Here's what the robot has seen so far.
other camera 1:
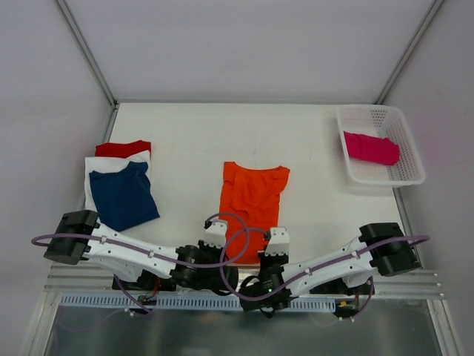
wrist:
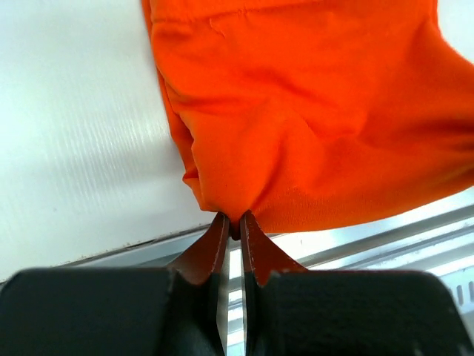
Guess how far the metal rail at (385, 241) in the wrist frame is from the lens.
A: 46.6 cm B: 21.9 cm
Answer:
B
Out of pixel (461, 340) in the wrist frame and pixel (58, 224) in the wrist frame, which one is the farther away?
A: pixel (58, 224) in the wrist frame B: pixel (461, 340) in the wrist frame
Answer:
A
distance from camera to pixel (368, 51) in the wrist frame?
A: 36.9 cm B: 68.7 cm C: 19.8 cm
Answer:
C
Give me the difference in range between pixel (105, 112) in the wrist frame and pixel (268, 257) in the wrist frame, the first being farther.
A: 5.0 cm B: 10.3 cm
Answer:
B
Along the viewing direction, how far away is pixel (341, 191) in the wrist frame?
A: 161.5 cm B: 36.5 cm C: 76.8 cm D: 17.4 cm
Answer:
D
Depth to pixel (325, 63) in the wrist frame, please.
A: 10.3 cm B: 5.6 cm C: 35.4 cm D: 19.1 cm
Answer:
D
